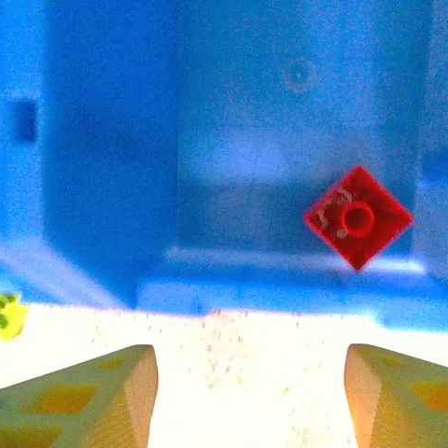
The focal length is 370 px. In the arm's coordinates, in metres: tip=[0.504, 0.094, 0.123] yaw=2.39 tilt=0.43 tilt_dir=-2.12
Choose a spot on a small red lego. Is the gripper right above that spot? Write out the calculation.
Small red lego: at (358, 218)
Spot straight below the gripper: (261, 309)
Error right in the image ≈ 0.041 m
Error up in the image ≈ 0.035 m
Image right, in the arm's axes = (cos(yaw), sin(yaw)) = (cos(2.39), sin(2.39)) = (-0.731, 0.683)
Image up, in the arm's axes = (-sin(yaw), cos(yaw)) = (-0.683, -0.731)
Move = error right · image right + error up · image up = 0.041 · (-0.731, 0.683) + 0.035 · (-0.683, -0.731) = (-0.054, 0.002) m
New position = tip + move = (0.504, 0.094) + (-0.054, 0.002) = (0.450, 0.096) m
Distance to move = √((-0.054)² + 0.002²) = 0.054 m
Lined up (within 0.02 m)? 0.054 ≥ 0.02, so no
